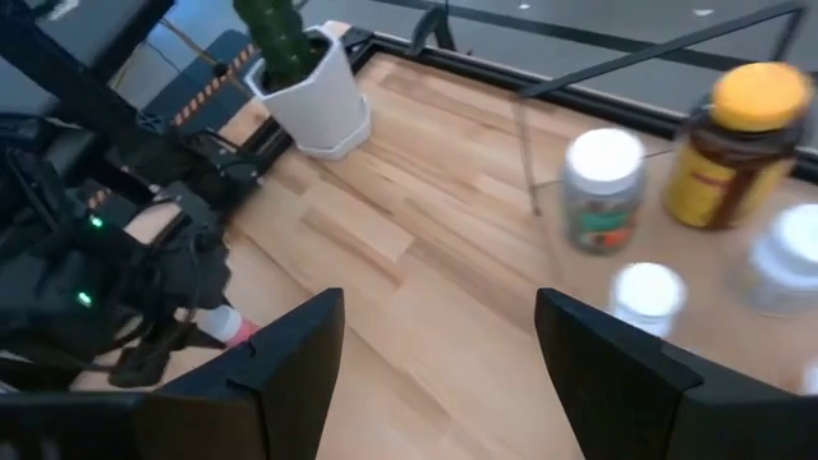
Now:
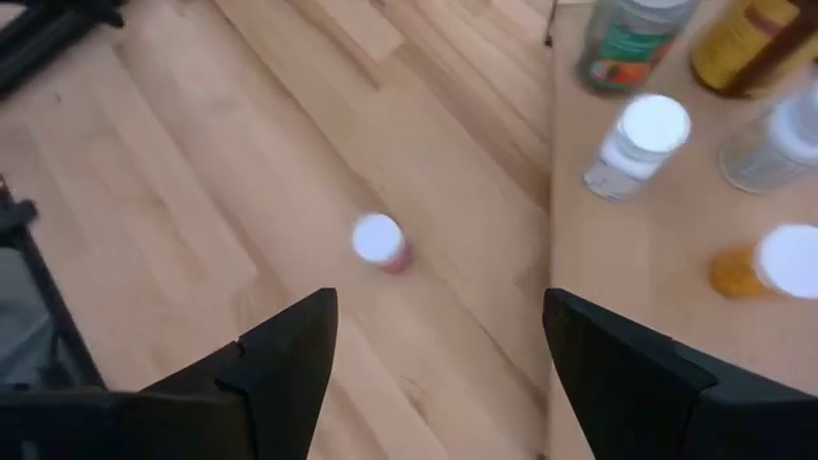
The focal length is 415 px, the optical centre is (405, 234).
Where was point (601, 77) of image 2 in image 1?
[591, 243]
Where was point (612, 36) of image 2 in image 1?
[588, 217]
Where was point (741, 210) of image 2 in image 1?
[779, 337]
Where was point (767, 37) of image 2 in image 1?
[719, 188]
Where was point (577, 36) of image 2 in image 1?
[559, 208]
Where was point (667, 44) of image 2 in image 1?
[635, 212]
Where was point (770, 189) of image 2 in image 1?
[796, 313]
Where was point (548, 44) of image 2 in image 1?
[537, 213]
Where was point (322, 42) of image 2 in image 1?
[345, 255]
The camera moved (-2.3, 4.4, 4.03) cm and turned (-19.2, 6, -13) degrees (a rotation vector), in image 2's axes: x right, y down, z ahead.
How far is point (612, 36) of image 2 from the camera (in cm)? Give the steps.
Same point in image 1: (588, 217)
Lens distortion: small
Corrected for the turn = (588, 217) rotated by (19.2, -6, 13) degrees = (562, 114)
Shift in y = 114 - 36 = 78 px
Pixels from centre = 114 - 234 = -120 px
Depth = (focal length × move down - pixels from centre × move ahead) / shift = (415 × 4.4 - (-120) × 4.03) / 78 = (1826 - (-483.6)) / 78 = 2309.6 / 78 = 29.6 cm
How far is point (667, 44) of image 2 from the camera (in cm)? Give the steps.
Same point in image 1: (635, 212)
Lens distortion: small
Corrected for the turn = (635, 212) rotated by (19.2, -6, 13) degrees = (607, 121)
Shift in y = 121 - 44 = 77 px
Pixels from centre = 121 - 234 = -113 px
Depth = (focal length × move down - pixels from centre × move ahead) / shift = (415 × 4.4 - (-113) × 4.03) / 77 = (1826 - (-455.39)) / 77 = 2281.39 / 77 = 29.6 cm
